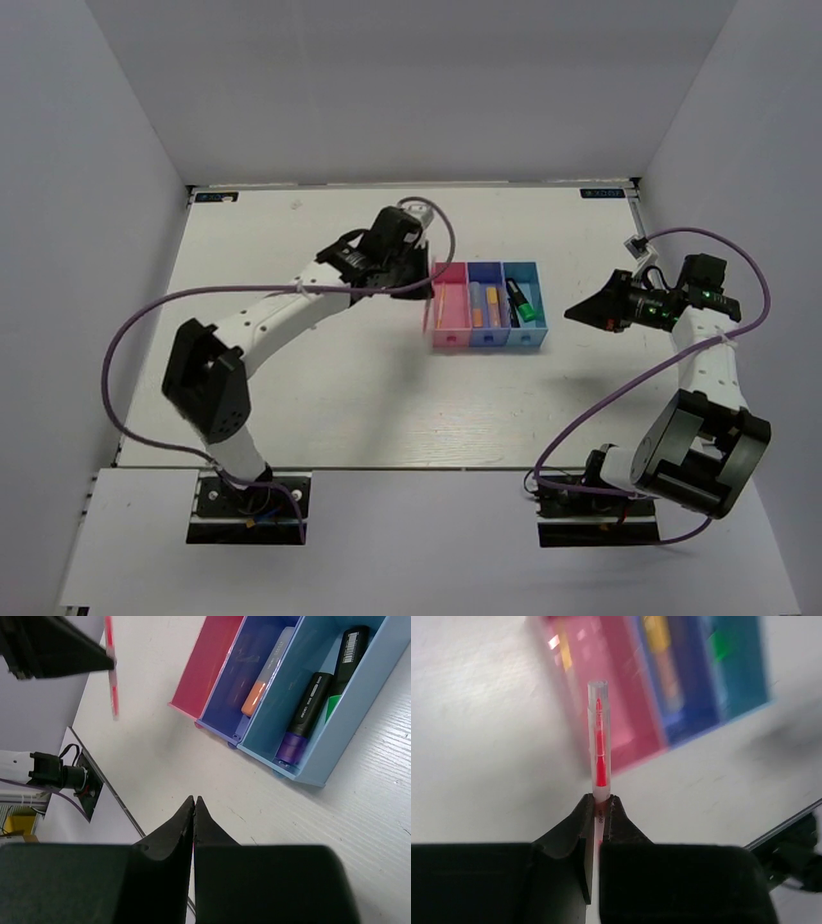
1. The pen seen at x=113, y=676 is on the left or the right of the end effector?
Left, no doubt.
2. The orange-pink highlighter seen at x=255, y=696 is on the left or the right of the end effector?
Right, no doubt.
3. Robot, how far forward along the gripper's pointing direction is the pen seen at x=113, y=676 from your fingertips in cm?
Approx. 20.6 cm.
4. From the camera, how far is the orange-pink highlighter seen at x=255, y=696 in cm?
32.2 cm from the camera.
